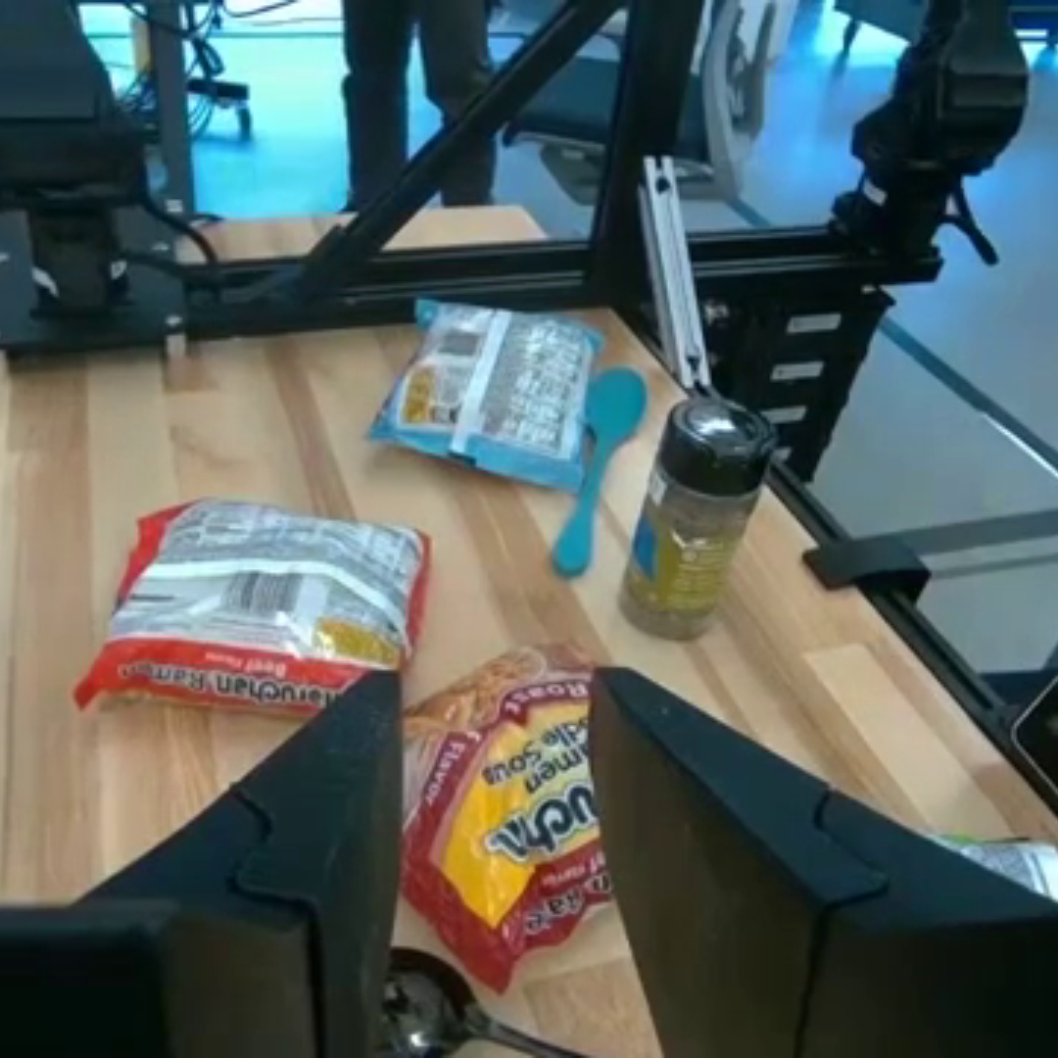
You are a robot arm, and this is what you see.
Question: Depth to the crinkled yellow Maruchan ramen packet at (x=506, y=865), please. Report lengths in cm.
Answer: 29.7 centimetres

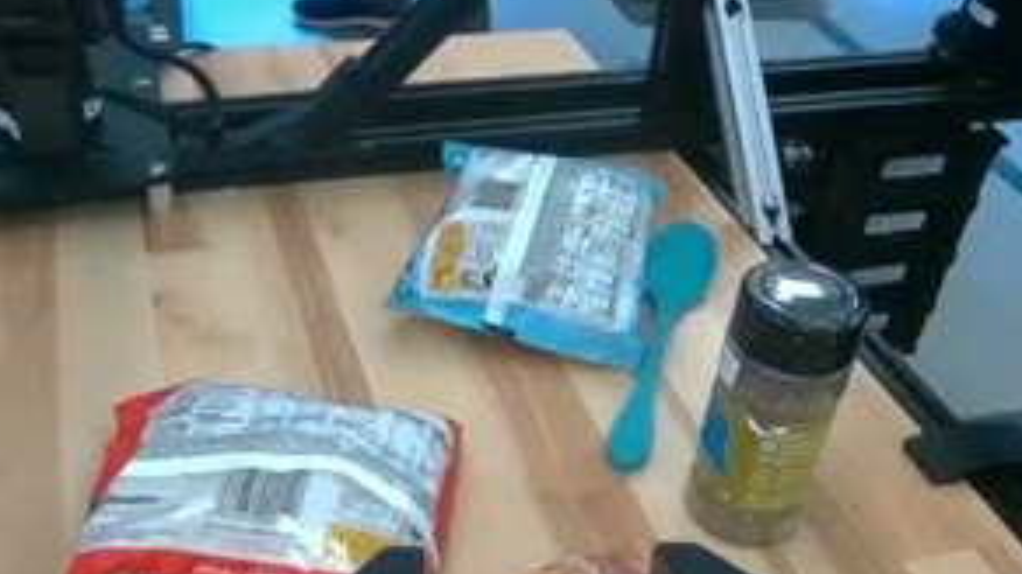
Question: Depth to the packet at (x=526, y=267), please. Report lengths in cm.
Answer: 51.7 centimetres

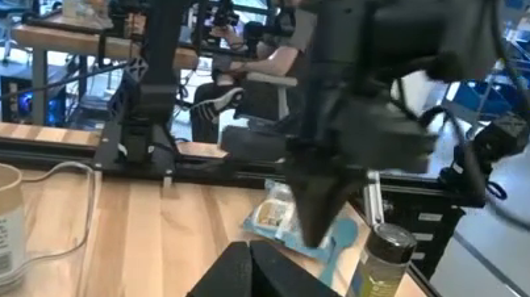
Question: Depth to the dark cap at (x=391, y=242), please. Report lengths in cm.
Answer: 41.1 centimetres

